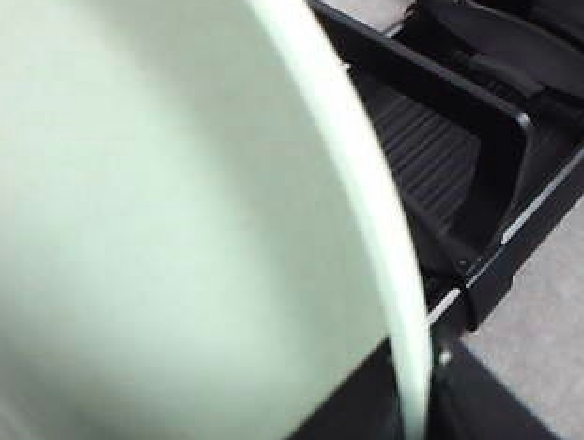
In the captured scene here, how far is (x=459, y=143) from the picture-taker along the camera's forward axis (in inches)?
12.40

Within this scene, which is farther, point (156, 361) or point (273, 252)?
point (156, 361)

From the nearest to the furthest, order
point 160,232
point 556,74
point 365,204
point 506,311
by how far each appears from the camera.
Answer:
point 365,204 → point 160,232 → point 506,311 → point 556,74

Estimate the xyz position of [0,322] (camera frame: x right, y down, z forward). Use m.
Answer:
(-0.058, 0.021, 0.187)

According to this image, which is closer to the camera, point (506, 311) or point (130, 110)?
point (130, 110)

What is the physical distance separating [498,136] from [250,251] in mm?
137

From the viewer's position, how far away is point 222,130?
0.449 ft

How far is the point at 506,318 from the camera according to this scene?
0.293 metres

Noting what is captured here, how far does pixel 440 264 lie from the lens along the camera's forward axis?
277mm

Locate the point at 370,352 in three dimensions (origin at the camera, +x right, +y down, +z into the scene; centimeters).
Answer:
(1.2, 2.1, 13.3)

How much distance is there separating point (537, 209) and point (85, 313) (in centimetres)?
18.4

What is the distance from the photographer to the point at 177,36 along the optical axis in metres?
0.134

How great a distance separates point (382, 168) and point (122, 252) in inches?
2.89

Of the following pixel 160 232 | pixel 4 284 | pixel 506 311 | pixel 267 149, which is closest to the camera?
pixel 267 149

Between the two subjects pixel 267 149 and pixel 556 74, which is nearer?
pixel 267 149

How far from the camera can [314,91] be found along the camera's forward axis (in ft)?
0.311

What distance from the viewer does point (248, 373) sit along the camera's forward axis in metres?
0.153

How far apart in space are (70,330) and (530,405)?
158mm

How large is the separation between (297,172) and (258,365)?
4.0cm

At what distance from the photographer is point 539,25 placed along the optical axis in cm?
36.8

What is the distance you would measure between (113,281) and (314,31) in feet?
0.273

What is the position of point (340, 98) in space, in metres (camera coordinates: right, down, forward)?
(0.005, -0.014, 0.095)

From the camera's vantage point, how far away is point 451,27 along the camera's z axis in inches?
14.59
